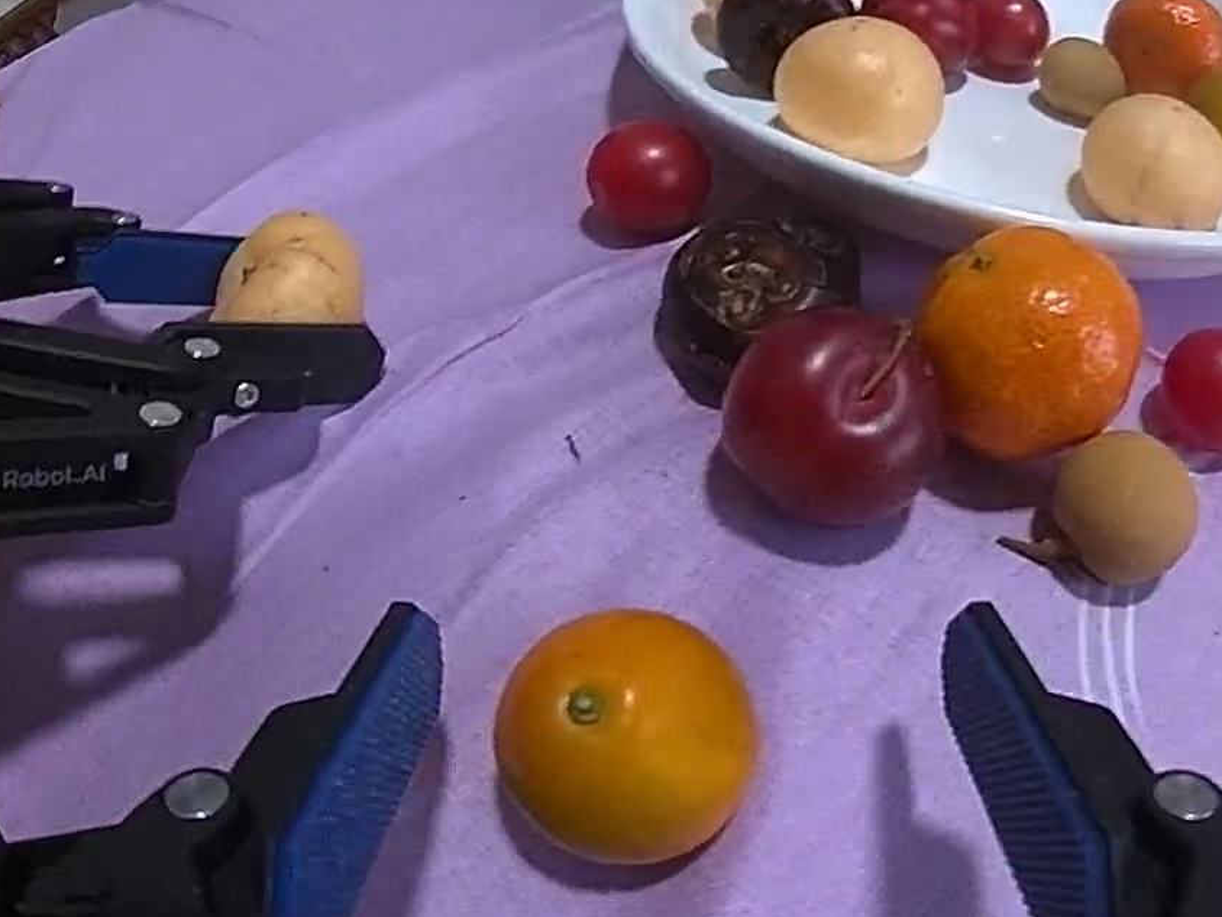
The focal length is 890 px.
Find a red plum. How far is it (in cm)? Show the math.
Location: (830, 416)
Opposite edges: (797, 522), (873, 312)
Size in the image = √((873 − 797)² + (522 − 312)²) = 223 px
Real size ≈ 4.0 cm
Distance from the camera = focal length × real size ÷ size in the image = 890 × 4.0 ÷ 223 = 16.0 cm
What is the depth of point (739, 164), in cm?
25.4
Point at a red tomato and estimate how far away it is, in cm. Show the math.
Location: (649, 177)
Opposite edges: (585, 182), (711, 182)
Size in the image = 711 − 585 = 126 px
Real size ≈ 3.2 cm
Distance from the camera = focal length × real size ÷ size in the image = 890 × 3.2 ÷ 126 = 22.6 cm
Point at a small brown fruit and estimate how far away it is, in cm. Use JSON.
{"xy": [1124, 507], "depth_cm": 14.7}
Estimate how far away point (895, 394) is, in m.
0.149
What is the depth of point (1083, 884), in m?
0.064
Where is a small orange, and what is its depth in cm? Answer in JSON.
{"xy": [627, 735], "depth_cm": 10.8}
